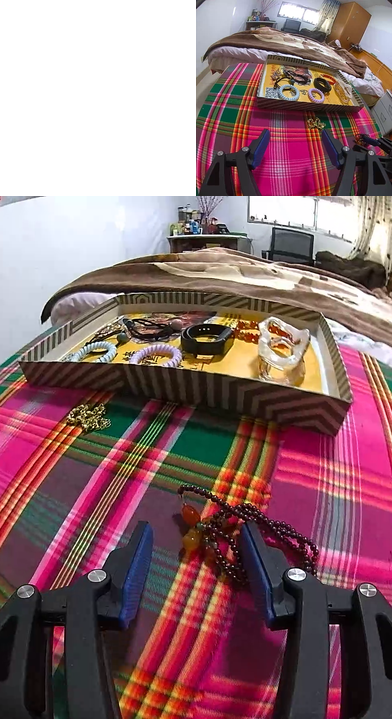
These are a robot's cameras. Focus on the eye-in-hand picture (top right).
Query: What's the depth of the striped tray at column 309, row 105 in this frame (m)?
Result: 0.199
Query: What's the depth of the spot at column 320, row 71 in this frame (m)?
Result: 0.393
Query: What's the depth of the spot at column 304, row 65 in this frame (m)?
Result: 0.374
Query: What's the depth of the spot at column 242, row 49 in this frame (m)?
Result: 0.482
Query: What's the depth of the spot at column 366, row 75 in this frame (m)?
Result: 0.956
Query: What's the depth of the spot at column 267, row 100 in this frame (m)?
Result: 0.173
